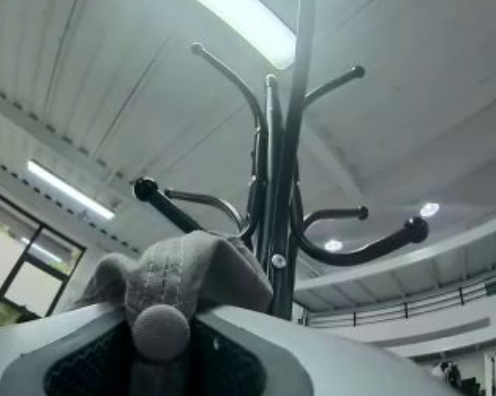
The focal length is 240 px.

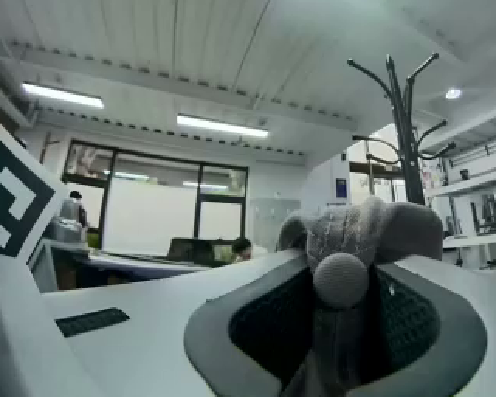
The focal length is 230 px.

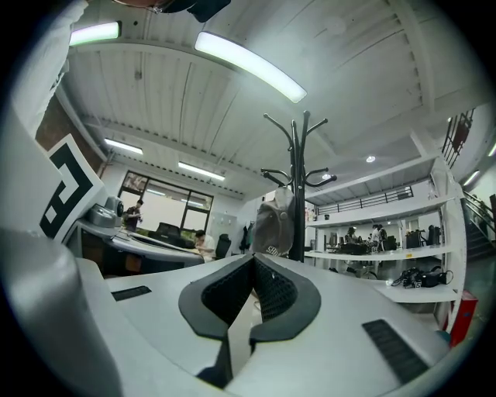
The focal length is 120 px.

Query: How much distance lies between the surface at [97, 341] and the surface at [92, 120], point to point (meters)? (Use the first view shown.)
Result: 2.35 m
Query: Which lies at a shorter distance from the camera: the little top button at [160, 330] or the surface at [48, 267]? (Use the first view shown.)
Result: the little top button at [160, 330]
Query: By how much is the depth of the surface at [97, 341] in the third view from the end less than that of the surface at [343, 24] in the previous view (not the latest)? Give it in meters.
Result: 1.41 m
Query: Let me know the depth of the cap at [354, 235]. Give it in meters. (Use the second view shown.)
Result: 0.09 m
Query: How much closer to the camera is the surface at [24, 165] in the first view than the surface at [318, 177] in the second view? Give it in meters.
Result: 2.37 m
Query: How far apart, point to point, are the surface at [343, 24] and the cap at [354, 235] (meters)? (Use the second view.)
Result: 2.10 m
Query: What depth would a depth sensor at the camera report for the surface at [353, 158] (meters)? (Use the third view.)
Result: 1.79 m
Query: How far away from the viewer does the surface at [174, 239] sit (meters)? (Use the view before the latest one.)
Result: 1.80 m
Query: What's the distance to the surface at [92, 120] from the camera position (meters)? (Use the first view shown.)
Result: 1.82 m
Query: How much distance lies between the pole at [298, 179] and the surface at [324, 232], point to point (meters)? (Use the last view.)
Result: 1.97 m
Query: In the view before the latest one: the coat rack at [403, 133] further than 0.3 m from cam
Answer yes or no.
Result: yes
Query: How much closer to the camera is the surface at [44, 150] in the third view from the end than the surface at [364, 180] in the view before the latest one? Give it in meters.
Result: 2.69 m
